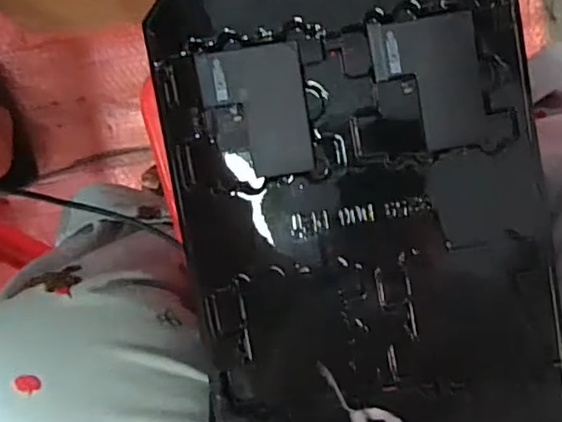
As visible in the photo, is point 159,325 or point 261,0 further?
point 159,325

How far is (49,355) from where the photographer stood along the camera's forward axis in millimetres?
412

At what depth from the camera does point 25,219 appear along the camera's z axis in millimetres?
1052

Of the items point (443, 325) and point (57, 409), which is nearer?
point (443, 325)

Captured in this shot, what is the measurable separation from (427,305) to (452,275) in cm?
2.4

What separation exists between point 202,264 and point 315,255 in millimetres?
68

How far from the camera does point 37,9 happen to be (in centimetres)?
90.4

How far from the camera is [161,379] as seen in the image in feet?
1.384

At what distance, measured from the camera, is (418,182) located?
33.5cm

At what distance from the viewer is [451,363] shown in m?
0.341

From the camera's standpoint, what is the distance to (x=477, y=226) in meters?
0.332

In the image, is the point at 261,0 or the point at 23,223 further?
the point at 23,223

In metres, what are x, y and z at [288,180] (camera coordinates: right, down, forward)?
(0.005, -0.018, 0.341)

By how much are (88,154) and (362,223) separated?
81.4 centimetres

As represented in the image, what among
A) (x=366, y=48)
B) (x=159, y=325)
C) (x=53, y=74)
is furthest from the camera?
(x=53, y=74)

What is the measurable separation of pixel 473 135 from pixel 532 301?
0.339ft

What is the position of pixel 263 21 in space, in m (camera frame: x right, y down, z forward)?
(-0.010, -0.109, 0.330)

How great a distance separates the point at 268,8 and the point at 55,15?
0.704m

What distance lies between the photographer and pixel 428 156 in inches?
13.05

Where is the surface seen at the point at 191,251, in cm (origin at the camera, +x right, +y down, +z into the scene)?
(-5.3, 2.4, 35.2)

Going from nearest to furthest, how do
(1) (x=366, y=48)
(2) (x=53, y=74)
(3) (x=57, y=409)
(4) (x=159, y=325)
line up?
(1) (x=366, y=48)
(3) (x=57, y=409)
(4) (x=159, y=325)
(2) (x=53, y=74)

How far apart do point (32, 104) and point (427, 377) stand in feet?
2.917

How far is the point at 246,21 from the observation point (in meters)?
0.330
